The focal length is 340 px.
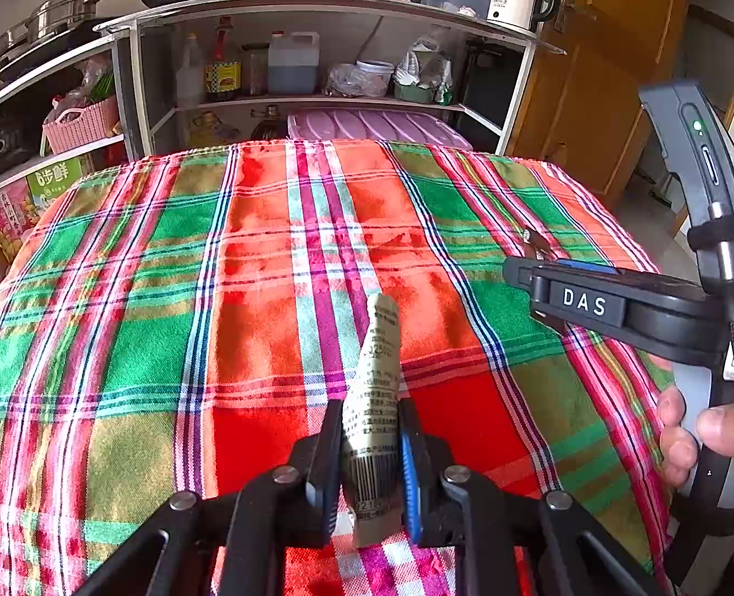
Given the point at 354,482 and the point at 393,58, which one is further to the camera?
the point at 393,58

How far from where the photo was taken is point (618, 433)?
0.125 m

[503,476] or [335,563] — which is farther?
[503,476]

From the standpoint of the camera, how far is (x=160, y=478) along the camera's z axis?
3.55 inches

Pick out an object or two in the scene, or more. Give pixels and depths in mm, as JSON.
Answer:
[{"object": "brown wrapper", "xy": [535, 240], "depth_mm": 230}, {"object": "pale printed wrapper", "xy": [376, 383], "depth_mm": 99}, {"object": "plaid tablecloth", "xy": [153, 285], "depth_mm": 157}]

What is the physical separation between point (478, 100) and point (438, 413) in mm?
1206

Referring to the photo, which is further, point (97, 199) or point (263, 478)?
point (97, 199)

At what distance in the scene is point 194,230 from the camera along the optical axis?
190 millimetres

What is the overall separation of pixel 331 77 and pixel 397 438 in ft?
3.668

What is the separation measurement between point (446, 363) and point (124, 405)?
140 millimetres

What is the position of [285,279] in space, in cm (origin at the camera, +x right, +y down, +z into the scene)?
(-4.1, -0.9, 16.8)

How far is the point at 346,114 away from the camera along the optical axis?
0.983 meters

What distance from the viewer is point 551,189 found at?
0.991 feet

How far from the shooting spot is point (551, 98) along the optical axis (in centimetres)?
88.8

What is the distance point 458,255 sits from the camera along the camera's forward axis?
0.670ft

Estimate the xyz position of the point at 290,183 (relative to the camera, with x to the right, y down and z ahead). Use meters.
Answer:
(-0.056, -0.084, 0.233)

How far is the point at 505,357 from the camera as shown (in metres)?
0.151

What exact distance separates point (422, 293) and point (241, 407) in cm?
10.3
